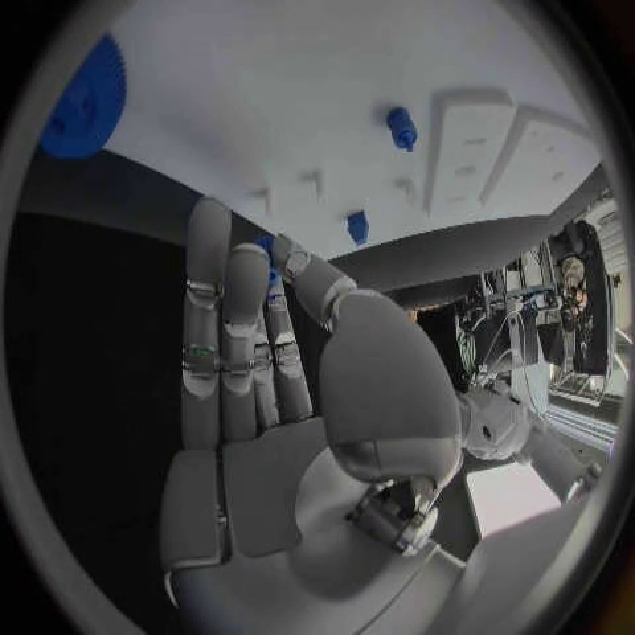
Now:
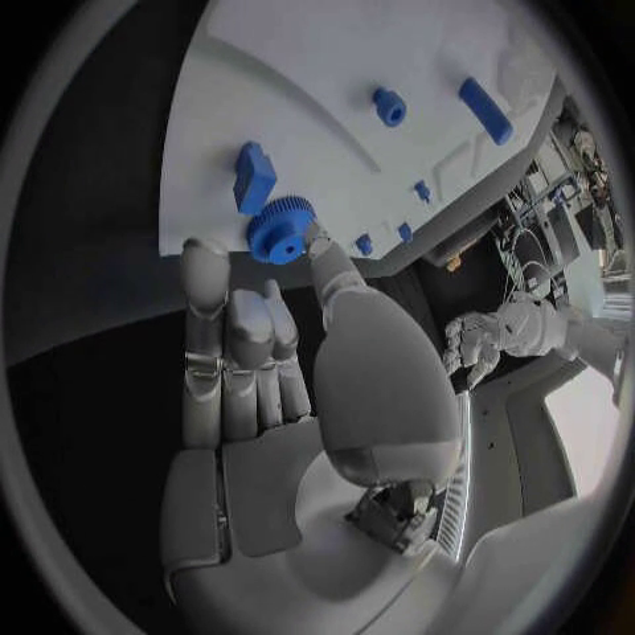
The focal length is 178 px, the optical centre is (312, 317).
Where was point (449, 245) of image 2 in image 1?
[410, 296]
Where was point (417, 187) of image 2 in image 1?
[392, 117]
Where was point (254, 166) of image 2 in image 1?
moved
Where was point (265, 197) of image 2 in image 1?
moved
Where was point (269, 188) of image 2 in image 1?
moved
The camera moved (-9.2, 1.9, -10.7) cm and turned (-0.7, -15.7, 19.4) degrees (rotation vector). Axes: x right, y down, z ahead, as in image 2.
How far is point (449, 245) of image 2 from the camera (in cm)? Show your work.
Same point in image 1: (410, 296)
Lens distortion: too large to triangulate
Depth by eye ~ 116.2 cm
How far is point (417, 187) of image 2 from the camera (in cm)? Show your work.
Same point in image 1: (392, 117)
Lens distortion: too large to triangulate
Depth by eye ~ 16.3 cm
